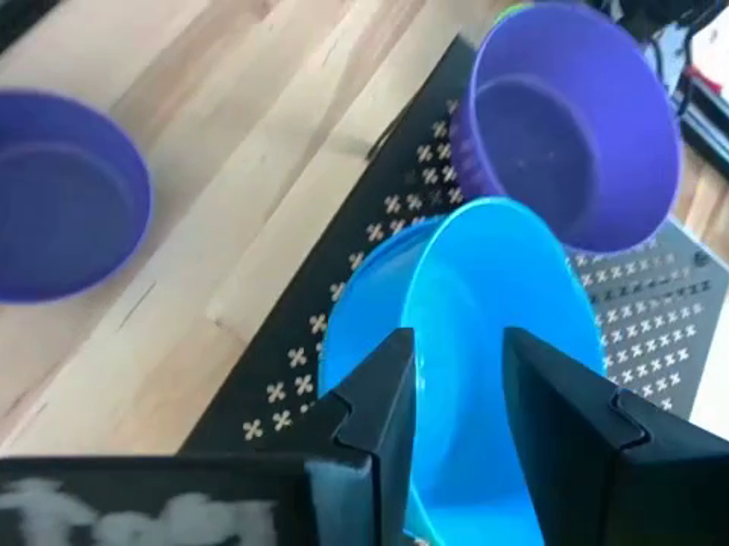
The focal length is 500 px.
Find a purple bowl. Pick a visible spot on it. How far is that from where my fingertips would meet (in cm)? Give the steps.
Where the fingertips would meet: pixel (471, 355), depth ≈ 10.9 cm
Purple bowl: pixel (565, 123), depth ≈ 27.6 cm
Forward = object depth − fingertip depth = 27.6 − 10.9 = 16.7 cm
Right of the fingertips ≈ 6.9 cm
Down from the fingertips ≈ -10.1 cm
Total distance = √(forward² + right² + down²) = √(16.7² + 6.9² + (-10.1)²) = 20.7 cm
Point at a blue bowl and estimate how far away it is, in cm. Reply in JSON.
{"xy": [467, 278], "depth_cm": 19.9}
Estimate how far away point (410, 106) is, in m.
0.243
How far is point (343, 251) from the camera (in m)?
0.216
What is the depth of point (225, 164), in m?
0.348
